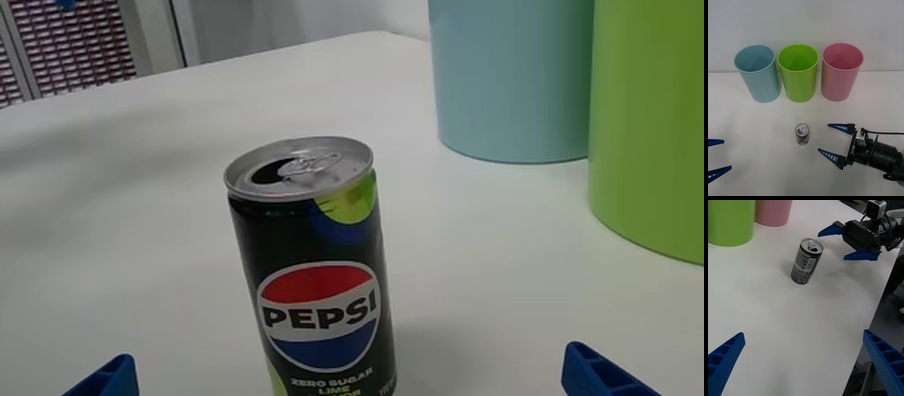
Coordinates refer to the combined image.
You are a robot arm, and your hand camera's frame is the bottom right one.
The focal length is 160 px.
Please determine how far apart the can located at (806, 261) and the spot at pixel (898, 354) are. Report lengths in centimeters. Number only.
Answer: 26.1
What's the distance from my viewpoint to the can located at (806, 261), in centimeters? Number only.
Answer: 34.5
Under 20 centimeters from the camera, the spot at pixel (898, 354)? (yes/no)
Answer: Yes
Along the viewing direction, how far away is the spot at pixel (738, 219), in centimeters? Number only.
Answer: 36.5
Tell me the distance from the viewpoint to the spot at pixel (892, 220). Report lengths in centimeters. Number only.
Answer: 44.0
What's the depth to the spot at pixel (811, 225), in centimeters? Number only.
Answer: 60.0
